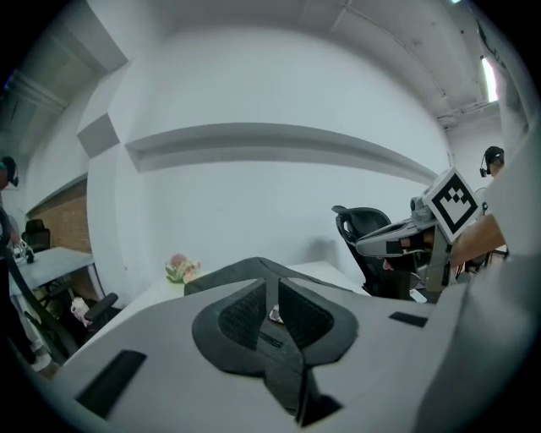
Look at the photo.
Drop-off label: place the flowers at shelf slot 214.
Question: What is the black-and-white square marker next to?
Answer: A black office chair

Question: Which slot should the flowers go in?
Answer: The flowers should go in shelf slot 214.

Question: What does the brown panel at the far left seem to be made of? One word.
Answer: Wood

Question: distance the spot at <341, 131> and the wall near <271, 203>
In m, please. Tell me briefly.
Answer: Somewhere around 0.623 metres.

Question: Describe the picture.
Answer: A fisheye view from a gripper shows a white-walled room with a bunch of flowers, office chairs, a desk on the left, and a device with a black-and-white square marker on the right.

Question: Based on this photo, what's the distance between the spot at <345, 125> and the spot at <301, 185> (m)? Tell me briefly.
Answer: Estimated: 0.492 metres.

